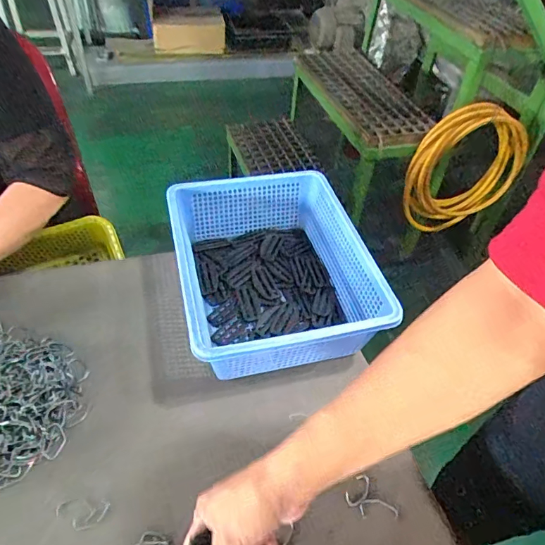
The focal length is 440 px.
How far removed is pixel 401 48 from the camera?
7.286 feet

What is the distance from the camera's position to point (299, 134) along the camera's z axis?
1.727 m

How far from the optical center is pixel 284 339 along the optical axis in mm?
460

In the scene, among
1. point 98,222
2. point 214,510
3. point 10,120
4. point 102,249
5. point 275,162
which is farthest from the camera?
point 275,162

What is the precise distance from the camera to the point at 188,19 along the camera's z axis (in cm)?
231.4

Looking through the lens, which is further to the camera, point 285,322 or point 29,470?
point 285,322

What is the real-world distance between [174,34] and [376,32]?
1058 millimetres

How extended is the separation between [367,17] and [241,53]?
794mm

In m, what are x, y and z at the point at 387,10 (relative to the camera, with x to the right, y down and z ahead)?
(0.561, -1.274, 2.128)

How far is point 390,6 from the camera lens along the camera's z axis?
84.12 inches

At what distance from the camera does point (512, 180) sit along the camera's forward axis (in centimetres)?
135.9

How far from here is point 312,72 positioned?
57.91 inches

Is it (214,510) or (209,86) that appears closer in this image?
(214,510)

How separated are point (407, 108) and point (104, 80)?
73.06 inches

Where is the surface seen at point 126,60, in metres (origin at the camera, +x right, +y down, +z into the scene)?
(-0.785, -1.137, 2.347)

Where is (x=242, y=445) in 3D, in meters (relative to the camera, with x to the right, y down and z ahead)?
(-0.033, 0.191, 0.483)

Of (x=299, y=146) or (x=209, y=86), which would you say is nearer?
(x=299, y=146)

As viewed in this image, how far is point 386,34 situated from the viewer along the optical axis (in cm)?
211.4

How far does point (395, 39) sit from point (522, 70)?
100.0cm

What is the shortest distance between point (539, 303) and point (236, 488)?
0.789 ft

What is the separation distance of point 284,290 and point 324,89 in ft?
3.389

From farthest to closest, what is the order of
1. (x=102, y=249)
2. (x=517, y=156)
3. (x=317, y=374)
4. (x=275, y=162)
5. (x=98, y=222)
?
(x=275, y=162)
(x=517, y=156)
(x=102, y=249)
(x=98, y=222)
(x=317, y=374)

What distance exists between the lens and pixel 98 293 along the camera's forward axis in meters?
0.614
